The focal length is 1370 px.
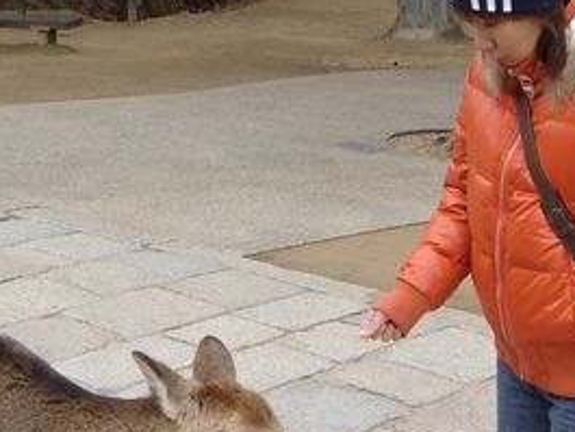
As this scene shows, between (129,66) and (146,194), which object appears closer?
(146,194)

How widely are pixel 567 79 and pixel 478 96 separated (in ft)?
0.84

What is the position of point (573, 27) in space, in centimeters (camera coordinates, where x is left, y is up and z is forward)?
(-54, 36, 265)

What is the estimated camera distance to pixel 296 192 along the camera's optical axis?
8784 mm

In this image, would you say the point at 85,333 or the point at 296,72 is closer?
the point at 85,333

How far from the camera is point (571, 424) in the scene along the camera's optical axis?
8.96 ft

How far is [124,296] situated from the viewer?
6283 mm

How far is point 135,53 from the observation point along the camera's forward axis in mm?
16327

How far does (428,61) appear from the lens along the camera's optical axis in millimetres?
15274

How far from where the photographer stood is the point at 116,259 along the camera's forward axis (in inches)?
272

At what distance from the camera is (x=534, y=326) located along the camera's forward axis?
2.70 meters

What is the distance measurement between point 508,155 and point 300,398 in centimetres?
257

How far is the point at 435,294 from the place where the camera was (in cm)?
302

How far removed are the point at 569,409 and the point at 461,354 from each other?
299 cm

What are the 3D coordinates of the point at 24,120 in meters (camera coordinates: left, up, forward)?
(2.09, 0.76, 10.87)

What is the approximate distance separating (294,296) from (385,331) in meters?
3.42

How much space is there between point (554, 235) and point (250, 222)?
5.34 metres

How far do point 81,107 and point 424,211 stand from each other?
13.8 feet

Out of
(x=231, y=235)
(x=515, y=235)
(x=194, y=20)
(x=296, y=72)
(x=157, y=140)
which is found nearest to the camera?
(x=515, y=235)

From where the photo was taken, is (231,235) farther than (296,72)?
No

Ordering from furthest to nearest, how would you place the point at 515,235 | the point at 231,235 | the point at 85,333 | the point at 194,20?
the point at 194,20 → the point at 231,235 → the point at 85,333 → the point at 515,235

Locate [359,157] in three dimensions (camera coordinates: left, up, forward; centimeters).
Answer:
(-52, 42, 1000)

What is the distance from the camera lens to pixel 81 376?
527 centimetres
